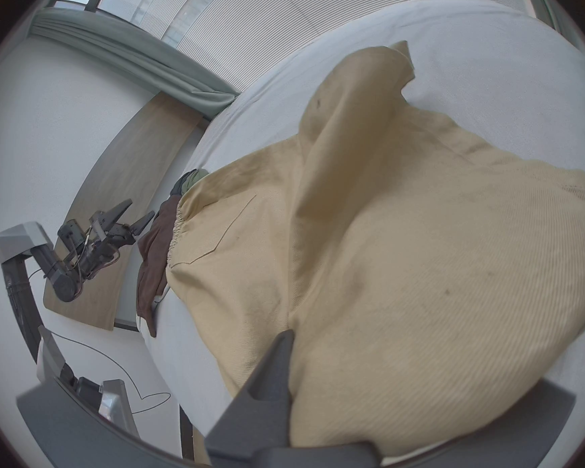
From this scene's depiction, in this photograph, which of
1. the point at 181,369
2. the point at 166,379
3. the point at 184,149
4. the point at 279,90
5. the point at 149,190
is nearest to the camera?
the point at 181,369

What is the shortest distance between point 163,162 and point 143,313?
2.942 feet

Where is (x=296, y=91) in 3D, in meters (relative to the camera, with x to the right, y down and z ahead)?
(0.008, -0.307, 0.314)

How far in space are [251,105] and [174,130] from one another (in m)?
0.802

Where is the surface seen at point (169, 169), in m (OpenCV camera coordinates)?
(-0.760, -0.405, 0.915)

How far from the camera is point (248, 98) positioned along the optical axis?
0.638m

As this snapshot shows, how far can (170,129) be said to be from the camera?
36.06 inches

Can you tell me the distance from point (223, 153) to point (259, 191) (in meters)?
0.274

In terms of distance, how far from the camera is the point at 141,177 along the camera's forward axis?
2.495 ft

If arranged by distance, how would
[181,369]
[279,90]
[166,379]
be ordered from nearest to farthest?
1. [181,369]
2. [166,379]
3. [279,90]

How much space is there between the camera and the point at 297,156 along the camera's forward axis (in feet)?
0.747

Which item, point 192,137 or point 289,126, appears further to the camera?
point 192,137

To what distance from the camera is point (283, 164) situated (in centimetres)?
24.1

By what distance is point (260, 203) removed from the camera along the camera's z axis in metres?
0.236

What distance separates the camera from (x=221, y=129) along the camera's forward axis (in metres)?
0.643

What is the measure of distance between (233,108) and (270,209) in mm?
860

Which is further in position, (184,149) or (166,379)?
(184,149)

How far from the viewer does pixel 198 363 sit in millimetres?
179

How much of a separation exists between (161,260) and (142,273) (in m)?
0.160

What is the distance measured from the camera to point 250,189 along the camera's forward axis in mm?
275

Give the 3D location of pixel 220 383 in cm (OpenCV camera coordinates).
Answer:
(-7.8, 16.0, 14.2)

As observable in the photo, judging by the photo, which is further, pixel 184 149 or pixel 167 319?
pixel 184 149

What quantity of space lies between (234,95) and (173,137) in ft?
1.633
